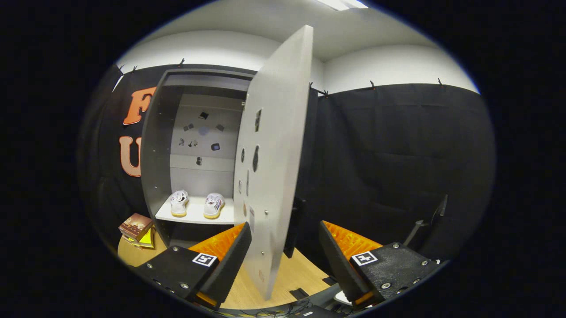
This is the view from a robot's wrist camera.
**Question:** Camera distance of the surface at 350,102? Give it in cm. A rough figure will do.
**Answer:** About 94 centimeters

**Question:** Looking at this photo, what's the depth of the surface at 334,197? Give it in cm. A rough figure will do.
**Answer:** About 100 centimeters

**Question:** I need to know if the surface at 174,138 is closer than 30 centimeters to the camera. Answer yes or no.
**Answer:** No

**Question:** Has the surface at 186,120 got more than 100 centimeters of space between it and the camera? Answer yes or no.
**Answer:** No

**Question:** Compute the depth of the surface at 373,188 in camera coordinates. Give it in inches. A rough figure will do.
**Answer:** About 30 inches

